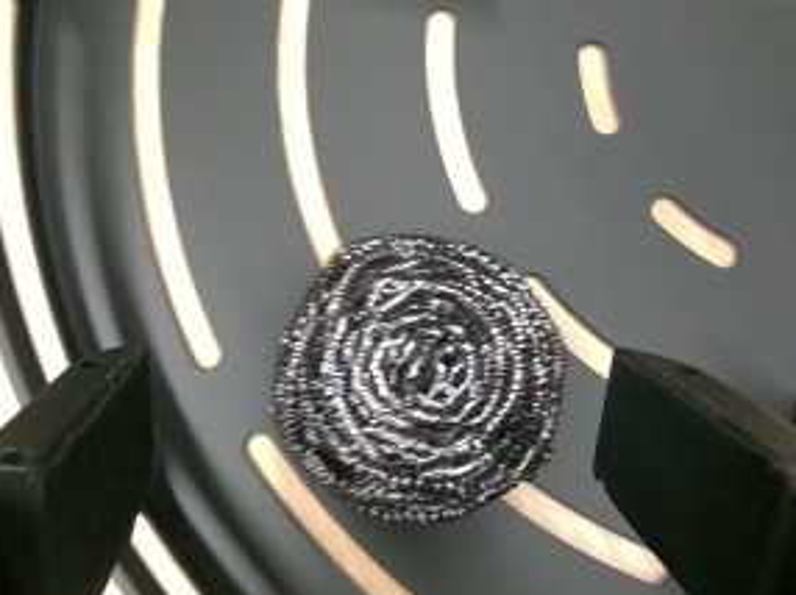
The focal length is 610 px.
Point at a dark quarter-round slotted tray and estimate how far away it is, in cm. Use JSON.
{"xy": [204, 101], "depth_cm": 16.3}
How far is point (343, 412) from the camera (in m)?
0.124
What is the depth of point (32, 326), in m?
0.161
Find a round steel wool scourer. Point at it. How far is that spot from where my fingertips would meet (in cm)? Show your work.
Where the fingertips would meet: pixel (364, 368), depth ≈ 11.2 cm
Round steel wool scourer: pixel (421, 368), depth ≈ 12.2 cm
Ahead = object depth - fingertip depth = 12.2 - 11.2 = 1.0 cm
Right of the fingertips ≈ 1.2 cm
Down from the fingertips ≈ 0.1 cm
Straight-line distance = sqrt(ahead^2 + right^2 + down^2) = sqrt(1.0^2 + 1.2^2 + 0.1^2) = 1.6 cm
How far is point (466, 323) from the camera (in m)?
0.122
